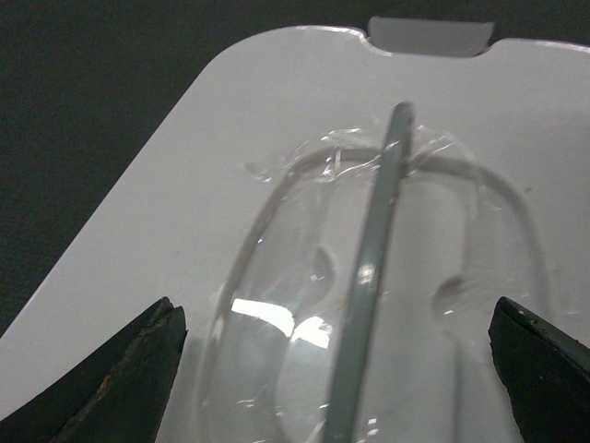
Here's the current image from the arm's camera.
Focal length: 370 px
What is the distance between the camera and the lid near column 277, row 92?

About 189 millimeters

camera to the point at column 268, row 193 distance pls

About 148 millimeters

Would the point at column 172, row 148 be farther from the viewpoint than the point at column 126, row 393?

Yes

how far the point at column 268, row 114 from the point at column 268, row 193

About 52 millimeters

